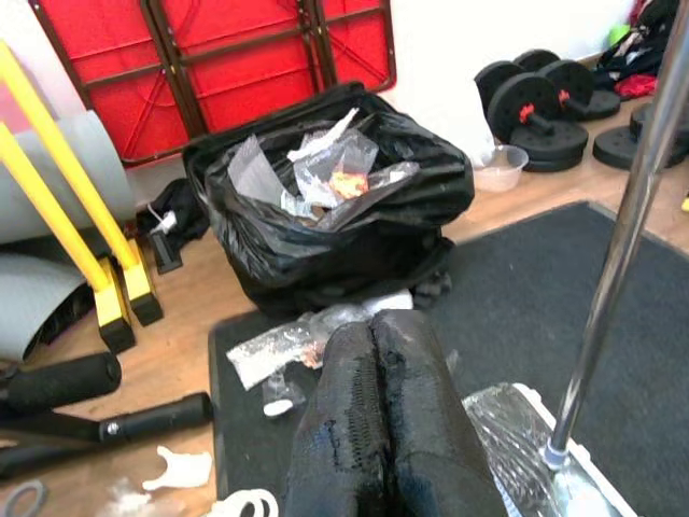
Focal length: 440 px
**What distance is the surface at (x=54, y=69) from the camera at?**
~102 centimeters

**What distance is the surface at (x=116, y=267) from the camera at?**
~114 centimeters

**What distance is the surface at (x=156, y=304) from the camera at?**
~96 centimeters

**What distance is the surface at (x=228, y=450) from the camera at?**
~68 centimeters

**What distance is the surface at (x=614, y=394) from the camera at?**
~66 centimeters

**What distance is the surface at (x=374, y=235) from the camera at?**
~74 centimeters

